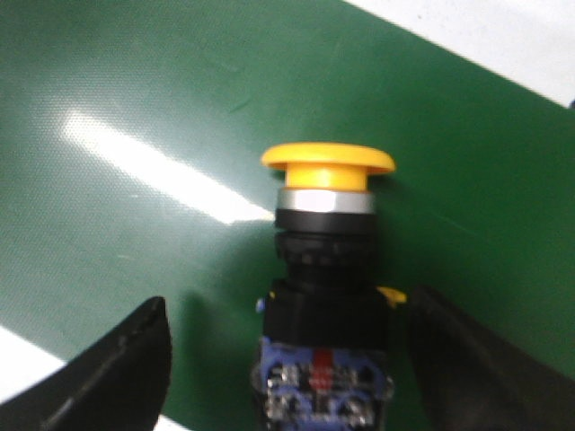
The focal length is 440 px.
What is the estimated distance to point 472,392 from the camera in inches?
3.24

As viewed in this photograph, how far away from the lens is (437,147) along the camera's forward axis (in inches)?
5.99

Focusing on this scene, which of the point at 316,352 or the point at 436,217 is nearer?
the point at 316,352

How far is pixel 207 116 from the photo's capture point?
0.153 meters

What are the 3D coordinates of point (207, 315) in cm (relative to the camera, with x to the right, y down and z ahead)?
(-2.6, 3.7, 14.7)

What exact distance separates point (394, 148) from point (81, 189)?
108 mm

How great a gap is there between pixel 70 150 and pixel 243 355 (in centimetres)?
9.1

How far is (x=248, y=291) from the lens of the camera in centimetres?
14.8

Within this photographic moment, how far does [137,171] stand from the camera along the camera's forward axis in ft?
0.498

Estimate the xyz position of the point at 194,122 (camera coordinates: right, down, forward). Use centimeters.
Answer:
(-3.1, -2.9, 15.3)

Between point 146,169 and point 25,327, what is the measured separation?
6.5 centimetres

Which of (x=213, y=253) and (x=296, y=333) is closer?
(x=296, y=333)

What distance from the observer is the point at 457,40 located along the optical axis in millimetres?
228

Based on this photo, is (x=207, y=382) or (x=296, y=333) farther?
(x=207, y=382)

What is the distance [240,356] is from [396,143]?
0.291 feet

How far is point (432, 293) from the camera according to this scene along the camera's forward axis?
10.9 centimetres

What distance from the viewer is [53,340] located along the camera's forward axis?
147mm

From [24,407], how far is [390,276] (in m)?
0.110

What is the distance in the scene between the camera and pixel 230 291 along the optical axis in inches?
5.82

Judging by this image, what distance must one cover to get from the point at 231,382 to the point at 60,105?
11.0 centimetres

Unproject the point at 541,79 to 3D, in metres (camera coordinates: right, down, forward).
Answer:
(0.130, -0.064, 0.226)
